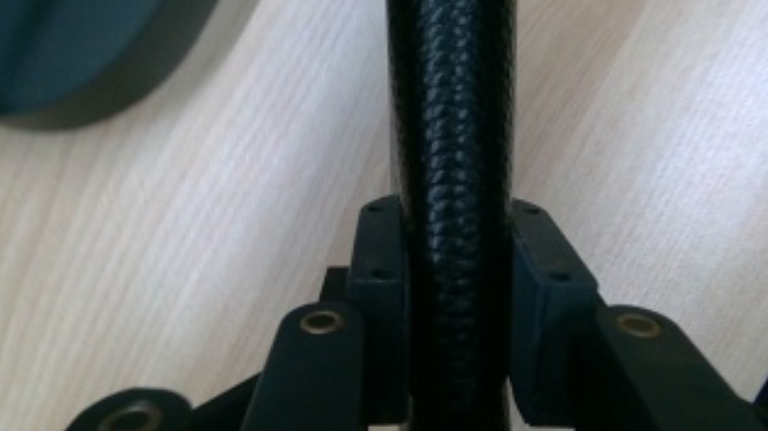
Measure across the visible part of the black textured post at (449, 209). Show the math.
Actual size ≈ 1.7 cm
Opposite edges: (405, 209), (508, 209)
Apparent size = 508 − 405 = 103 px
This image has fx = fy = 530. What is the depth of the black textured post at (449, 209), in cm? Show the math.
Depth = focal length × actual size / apparent size = 530 × 1.7 / 103 = 8.7 cm
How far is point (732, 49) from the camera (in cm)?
17.6
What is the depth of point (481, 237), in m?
0.086
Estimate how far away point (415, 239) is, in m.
0.089
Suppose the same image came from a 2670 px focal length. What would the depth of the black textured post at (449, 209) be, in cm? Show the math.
Depth = focal length × actual size / apparent size = 2670 × 1.7 / 103 = 44.1 cm
